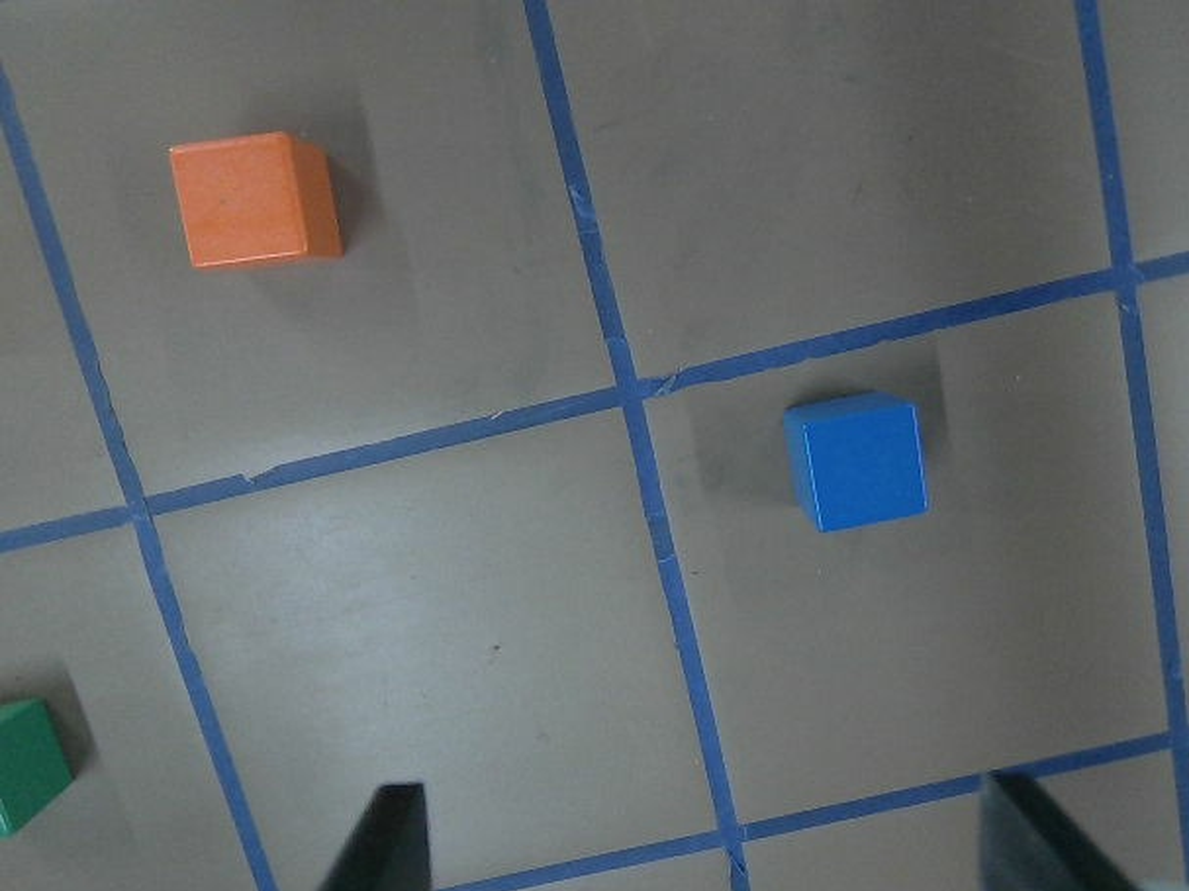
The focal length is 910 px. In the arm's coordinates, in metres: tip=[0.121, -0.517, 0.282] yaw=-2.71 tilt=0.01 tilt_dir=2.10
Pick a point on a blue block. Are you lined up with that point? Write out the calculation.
Blue block: pixel (855, 449)
Where the gripper would land: (656, 515)
Error right in the image ≈ 0.084 m
Error up in the image ≈ 0.036 m
Image right, in the arm's axes = (cos(yaw), sin(yaw)) = (cos(-2.71), sin(-2.71)) = (-0.908, -0.418)
Image up, in the arm's axes = (-sin(yaw), cos(yaw)) = (0.418, -0.908)
Move = error right * image right + error up * image up = 0.084 * (-0.908, -0.418) + 0.036 * (0.418, -0.908) = (-0.061, -0.068) m
New position = tip + move = (0.121, -0.517) + (-0.061, -0.068) = (0.060, -0.585) m
Distance to move = sqrt((-0.061)^2 + (-0.068)^2) = 0.091 m
Lined up (within 0.02 m)? 0.091 >= 0.02, so no
